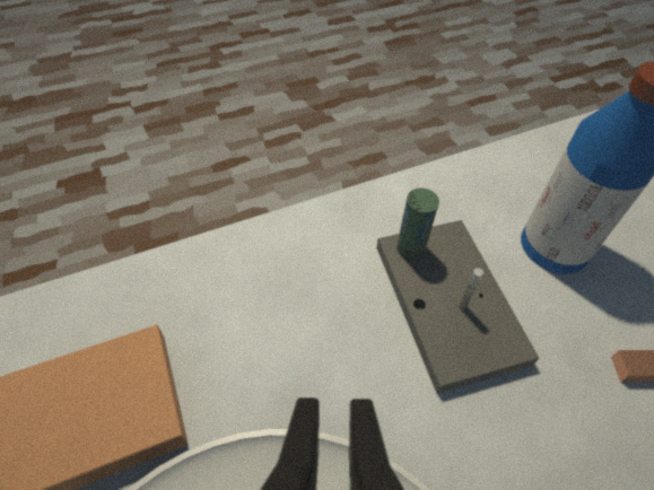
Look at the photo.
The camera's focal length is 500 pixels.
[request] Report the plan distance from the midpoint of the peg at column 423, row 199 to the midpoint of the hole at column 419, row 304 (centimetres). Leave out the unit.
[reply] 5.5
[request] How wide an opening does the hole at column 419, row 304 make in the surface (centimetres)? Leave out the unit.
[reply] 1.0
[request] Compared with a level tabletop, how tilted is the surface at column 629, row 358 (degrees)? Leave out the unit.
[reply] 1
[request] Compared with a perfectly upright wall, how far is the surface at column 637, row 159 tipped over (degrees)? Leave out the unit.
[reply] 26
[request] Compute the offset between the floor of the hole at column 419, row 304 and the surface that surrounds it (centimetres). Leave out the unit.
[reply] 1.0
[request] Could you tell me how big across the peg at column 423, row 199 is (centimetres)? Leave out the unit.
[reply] 2.5
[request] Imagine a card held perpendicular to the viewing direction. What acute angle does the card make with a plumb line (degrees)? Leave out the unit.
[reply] 55
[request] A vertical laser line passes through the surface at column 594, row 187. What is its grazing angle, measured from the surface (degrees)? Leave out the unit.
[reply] 0
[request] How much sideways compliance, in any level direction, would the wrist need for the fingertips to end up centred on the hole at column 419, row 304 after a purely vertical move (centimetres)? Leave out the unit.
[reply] 17.6
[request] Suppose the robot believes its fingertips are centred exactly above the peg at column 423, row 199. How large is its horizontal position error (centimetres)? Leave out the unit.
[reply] 22.6
